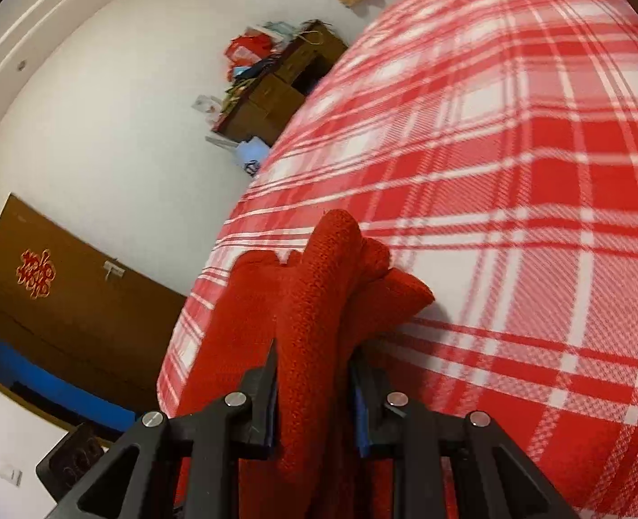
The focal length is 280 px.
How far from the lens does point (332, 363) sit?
0.277ft

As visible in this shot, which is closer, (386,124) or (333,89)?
(386,124)

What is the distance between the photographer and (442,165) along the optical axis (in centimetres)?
16.8

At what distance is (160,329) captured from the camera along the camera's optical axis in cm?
155.7

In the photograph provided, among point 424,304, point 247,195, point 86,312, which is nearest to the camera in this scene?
point 424,304

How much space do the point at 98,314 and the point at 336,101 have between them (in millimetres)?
1776

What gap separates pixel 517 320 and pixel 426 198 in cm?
10.1

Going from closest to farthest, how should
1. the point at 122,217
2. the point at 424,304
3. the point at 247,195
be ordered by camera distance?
the point at 424,304 < the point at 247,195 < the point at 122,217

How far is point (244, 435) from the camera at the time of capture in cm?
6.2

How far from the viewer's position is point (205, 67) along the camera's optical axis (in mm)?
1698

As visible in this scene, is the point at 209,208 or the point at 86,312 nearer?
the point at 86,312

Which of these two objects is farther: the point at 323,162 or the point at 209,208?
the point at 209,208

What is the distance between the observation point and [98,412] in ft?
4.095

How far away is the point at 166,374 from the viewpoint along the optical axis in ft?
1.354

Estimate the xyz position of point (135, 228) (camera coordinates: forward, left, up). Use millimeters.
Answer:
(1558, 1228, 223)

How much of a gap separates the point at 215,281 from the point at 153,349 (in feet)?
5.044

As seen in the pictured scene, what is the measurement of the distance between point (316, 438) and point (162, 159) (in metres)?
2.053

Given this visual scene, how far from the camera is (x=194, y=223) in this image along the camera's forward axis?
1808mm

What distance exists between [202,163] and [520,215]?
2.054 m

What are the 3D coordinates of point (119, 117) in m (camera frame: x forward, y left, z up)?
(1.402, 1.409, 1.049)

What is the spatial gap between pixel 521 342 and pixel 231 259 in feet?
1.244

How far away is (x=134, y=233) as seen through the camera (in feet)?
5.114

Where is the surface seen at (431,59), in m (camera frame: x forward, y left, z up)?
(0.258, -0.141, 0.250)
